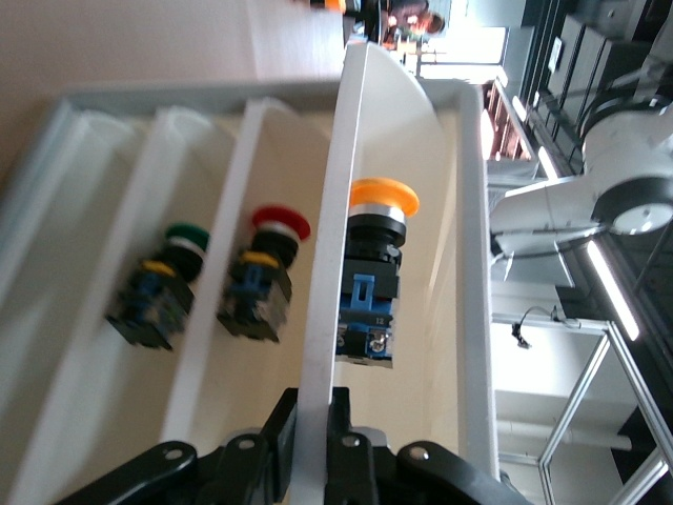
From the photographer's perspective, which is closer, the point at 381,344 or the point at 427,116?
the point at 381,344

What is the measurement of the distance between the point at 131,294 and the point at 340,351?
138 mm

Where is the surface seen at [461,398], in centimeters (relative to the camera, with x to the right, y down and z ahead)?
(5.1, 5.9, 17.0)

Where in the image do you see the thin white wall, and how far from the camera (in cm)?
[327,317], 14.6 cm

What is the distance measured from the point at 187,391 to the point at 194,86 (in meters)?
0.193

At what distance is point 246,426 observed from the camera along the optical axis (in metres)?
0.231

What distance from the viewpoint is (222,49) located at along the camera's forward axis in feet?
1.704

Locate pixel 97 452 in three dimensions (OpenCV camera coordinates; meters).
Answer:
(-0.132, 0.106, 0.219)

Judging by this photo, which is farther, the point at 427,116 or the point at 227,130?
the point at 227,130

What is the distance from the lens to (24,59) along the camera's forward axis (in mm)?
261

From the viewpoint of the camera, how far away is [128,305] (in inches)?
9.14

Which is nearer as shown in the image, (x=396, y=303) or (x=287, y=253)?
(x=396, y=303)

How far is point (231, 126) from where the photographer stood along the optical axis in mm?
280

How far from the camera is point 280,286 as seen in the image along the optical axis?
0.751 feet

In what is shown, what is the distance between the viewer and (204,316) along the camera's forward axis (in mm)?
203

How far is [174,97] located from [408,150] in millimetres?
161

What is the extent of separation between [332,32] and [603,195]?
920mm

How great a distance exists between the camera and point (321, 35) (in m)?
1.020
